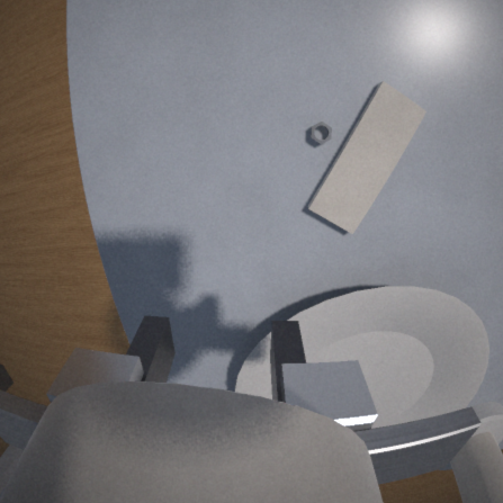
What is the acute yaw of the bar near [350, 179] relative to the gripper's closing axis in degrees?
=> 63
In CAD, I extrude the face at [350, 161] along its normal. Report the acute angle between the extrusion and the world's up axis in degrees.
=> 0
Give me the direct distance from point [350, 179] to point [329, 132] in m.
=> 0.025
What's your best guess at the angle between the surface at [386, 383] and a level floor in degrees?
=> 0
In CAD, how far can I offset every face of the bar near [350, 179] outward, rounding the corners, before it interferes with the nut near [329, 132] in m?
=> 0.008
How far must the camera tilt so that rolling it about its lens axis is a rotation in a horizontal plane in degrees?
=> 23
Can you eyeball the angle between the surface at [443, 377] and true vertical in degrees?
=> 66
